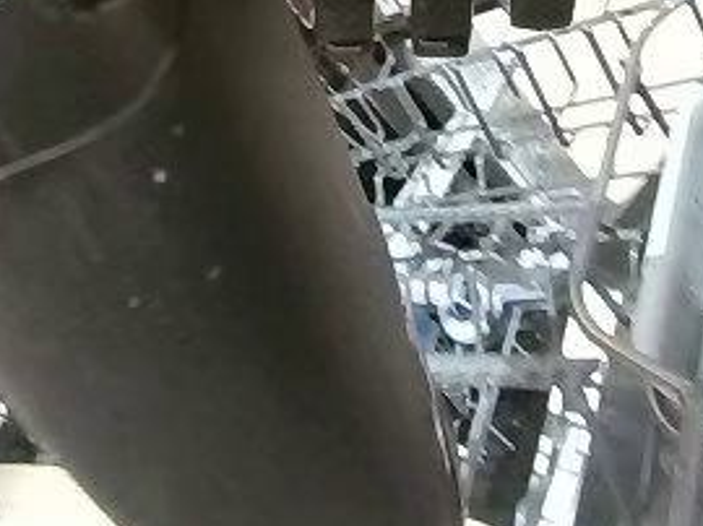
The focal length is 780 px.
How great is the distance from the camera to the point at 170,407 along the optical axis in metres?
0.07

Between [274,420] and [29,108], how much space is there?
0.04 metres

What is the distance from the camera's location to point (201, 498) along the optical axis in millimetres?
82

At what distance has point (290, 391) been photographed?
75 mm

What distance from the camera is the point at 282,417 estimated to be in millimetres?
77

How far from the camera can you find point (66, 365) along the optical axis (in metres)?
0.07

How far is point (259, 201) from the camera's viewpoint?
64 millimetres

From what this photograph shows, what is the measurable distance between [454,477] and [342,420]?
3.5 centimetres

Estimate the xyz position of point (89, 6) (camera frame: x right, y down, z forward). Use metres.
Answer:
(-0.017, -0.017, 0.050)

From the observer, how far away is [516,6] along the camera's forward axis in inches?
6.12

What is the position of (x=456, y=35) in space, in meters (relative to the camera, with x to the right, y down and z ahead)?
(0.023, -0.049, 0.165)

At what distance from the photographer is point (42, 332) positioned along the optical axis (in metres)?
0.07

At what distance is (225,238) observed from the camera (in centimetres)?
6.3

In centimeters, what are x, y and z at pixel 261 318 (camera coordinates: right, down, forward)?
(-0.8, 0.5, 6.9)
